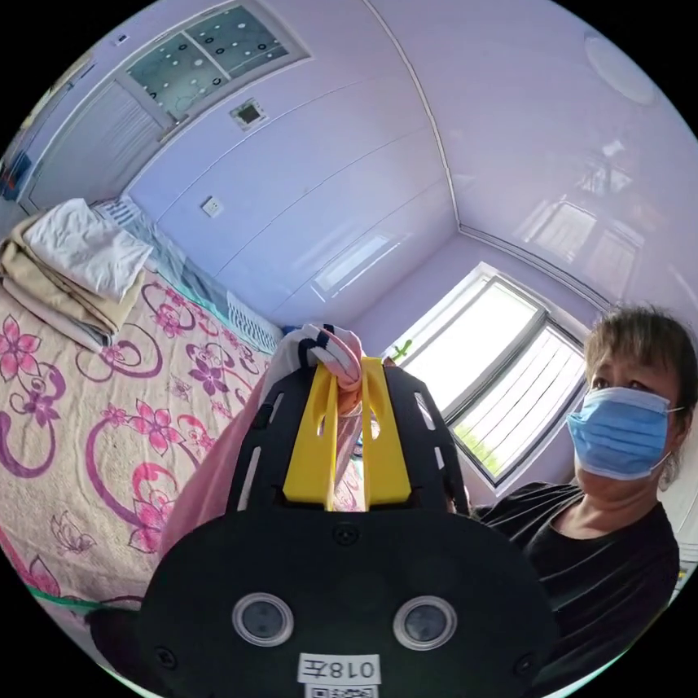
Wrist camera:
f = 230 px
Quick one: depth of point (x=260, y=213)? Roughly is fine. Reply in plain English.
In camera coordinates, point (x=260, y=213) has a depth of 1.4 metres.
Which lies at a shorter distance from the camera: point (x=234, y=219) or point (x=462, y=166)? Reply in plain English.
Checking point (x=234, y=219) against point (x=462, y=166), the one with less depth is point (x=234, y=219).
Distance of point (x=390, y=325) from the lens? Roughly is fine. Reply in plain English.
The depth of point (x=390, y=325) is 2.3 metres.
